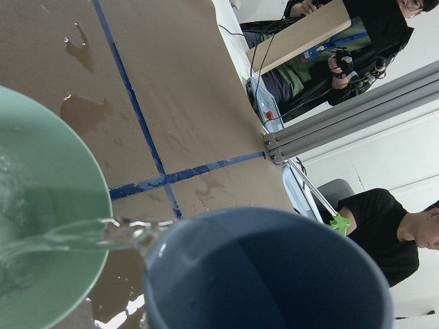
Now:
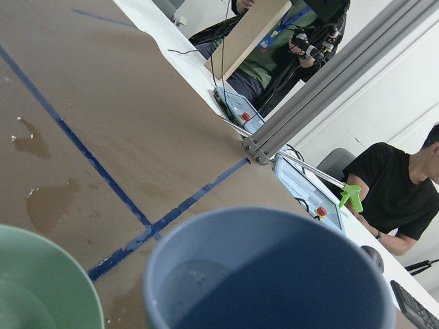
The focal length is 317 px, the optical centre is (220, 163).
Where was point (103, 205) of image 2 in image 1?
[128, 137]
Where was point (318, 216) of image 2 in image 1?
hidden
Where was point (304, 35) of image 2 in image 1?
[350, 59]
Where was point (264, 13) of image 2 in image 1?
[322, 24]
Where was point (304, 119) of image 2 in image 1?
[331, 134]
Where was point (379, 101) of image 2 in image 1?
[394, 149]
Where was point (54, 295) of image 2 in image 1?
[68, 198]
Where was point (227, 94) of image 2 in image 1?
[259, 88]
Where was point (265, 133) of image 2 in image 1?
[288, 134]
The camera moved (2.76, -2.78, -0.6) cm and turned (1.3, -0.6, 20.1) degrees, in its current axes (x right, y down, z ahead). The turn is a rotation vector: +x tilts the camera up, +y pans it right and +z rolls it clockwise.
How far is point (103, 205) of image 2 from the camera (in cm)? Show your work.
In image 1: (128, 137)
Lens distortion: small
Without the rotation = (128, 137) rotated by (-1.3, 0.6, -20.1) degrees = (129, 177)
Parallax in y = 177 - 205 = -28 px
Pixels from centre = 177 - 163 = 14 px
Depth = (focal length * move down - pixels from centre * move ahead) / parallax = (317 * (-2.78) - 14 * (-0.6)) / (-28) = (-881.26 - (-8.4)) / (-28) = -872.86 / (-28) = 31.2 cm
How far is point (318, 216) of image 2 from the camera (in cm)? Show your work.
In image 1: hidden, so can't triangulate
Depth by eye: about 91.2 cm
